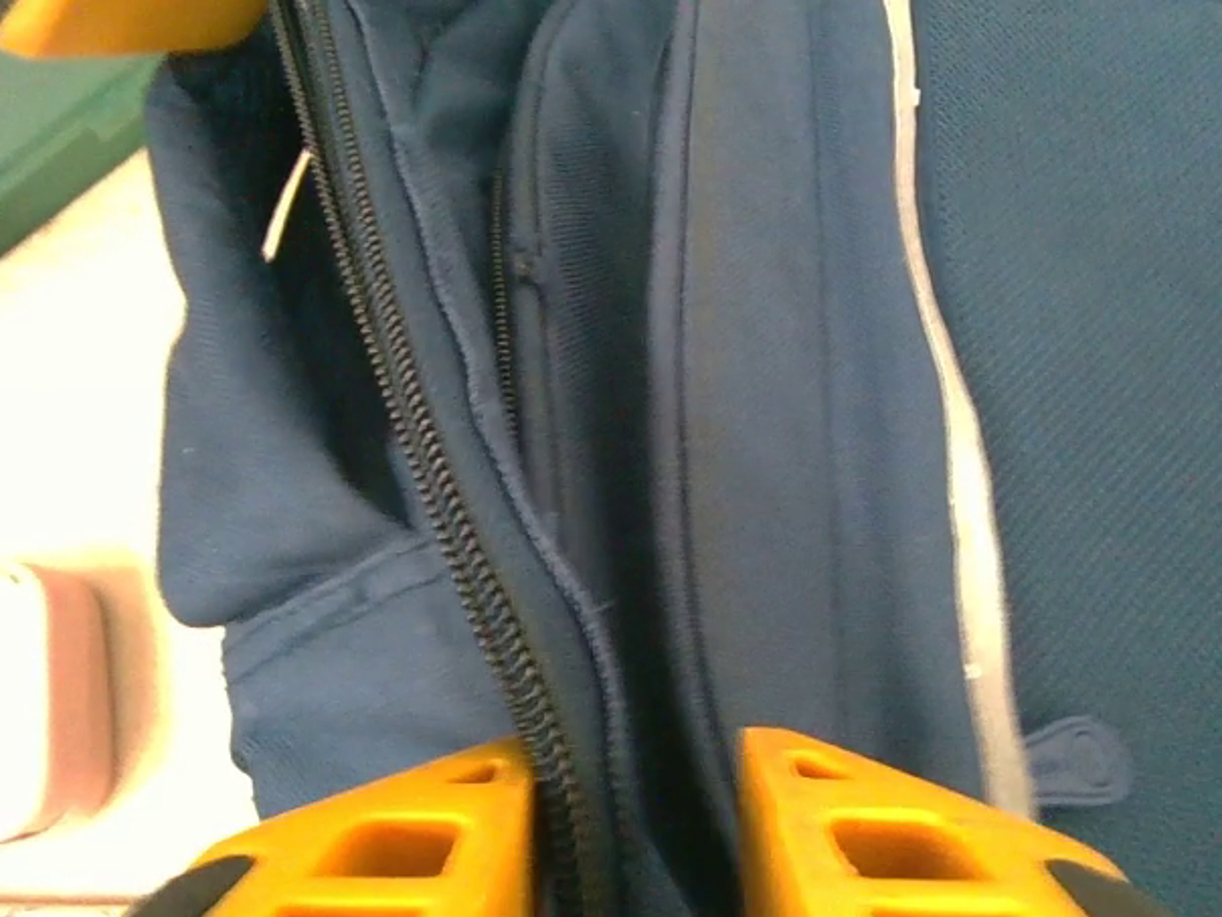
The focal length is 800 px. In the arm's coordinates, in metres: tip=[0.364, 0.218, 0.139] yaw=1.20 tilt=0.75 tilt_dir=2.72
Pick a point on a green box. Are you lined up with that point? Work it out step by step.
Green box: pixel (69, 112)
Spot straight below the gripper: (648, 768)
Error right in the image ≈ -0.169 m
Error up in the image ≈ 0.179 m
Image right, in the arm's axes = (cos(yaw), sin(yaw)) = (cos(1.20), sin(1.20)) = (0.362, 0.932)
Image up, in the arm's axes = (-sin(yaw), cos(yaw)) = (-0.932, 0.362)
Move = error right × image right + error up × image up = -0.169 × (0.362, 0.932) + 0.179 × (-0.932, 0.362) = (-0.228, -0.093) m
Goal = tip + move = (0.364, 0.218) + (-0.228, -0.093) = (0.136, 0.125) m
Distance to move = √((-0.228)² + (-0.093)²) = 0.246 m
Lined up (within 0.02 m)? 0.246 ≥ 0.02, so no
